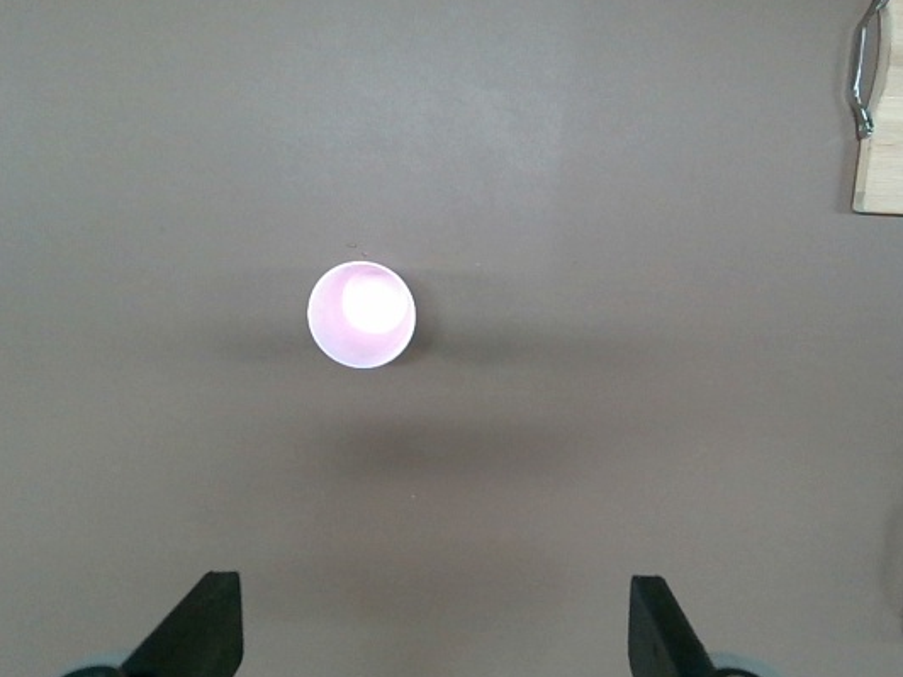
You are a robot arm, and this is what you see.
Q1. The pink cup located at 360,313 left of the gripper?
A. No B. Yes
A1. B.

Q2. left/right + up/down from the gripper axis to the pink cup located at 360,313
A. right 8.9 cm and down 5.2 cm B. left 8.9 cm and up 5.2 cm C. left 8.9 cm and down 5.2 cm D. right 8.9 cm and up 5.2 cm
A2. B.

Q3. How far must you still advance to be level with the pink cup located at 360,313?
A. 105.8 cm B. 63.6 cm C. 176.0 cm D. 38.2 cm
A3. D.

